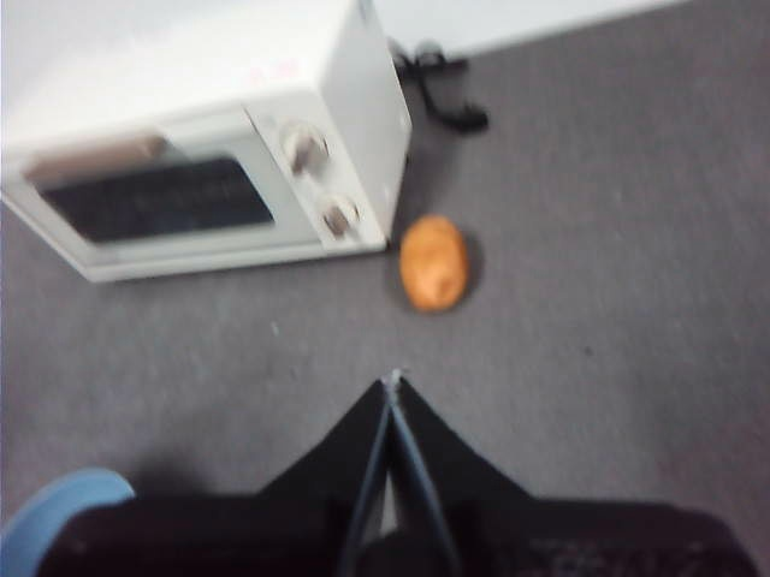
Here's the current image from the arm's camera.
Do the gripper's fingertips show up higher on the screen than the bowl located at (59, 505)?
Yes.
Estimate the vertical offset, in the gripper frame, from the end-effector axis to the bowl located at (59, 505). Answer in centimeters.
It's 23.2 centimeters down.
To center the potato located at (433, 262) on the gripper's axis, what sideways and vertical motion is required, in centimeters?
Shift 3.3 centimeters right and 7.2 centimeters down.
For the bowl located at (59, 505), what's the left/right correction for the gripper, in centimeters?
Should be 25.4 centimeters left.
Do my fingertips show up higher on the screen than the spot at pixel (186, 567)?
Yes.
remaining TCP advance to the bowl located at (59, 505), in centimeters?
Around 21.0 centimeters to go.
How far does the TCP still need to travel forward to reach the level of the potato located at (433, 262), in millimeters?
311 millimeters.
